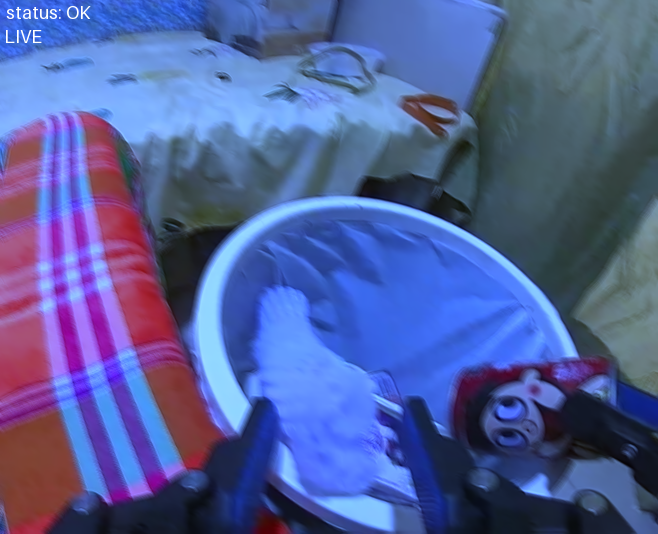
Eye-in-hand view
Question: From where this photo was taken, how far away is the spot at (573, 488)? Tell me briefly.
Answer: Looks like 0.639 m.

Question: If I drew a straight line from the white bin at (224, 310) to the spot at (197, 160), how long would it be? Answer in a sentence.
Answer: I'd say 0.426 m.

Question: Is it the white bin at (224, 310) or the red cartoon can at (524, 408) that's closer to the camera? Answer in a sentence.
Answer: That would be the red cartoon can.

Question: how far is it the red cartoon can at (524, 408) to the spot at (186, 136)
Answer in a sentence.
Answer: I'd say 0.542 m.

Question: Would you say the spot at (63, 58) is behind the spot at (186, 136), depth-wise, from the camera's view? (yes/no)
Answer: yes

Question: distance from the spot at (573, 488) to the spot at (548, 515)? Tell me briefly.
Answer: Around 0.907 m.

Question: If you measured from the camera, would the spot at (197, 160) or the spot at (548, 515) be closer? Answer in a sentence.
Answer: It's the spot at (548, 515).

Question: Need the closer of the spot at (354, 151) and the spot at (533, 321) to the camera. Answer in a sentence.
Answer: It's the spot at (533, 321).

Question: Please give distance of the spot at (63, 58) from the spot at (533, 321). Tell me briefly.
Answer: roughly 1.341 m

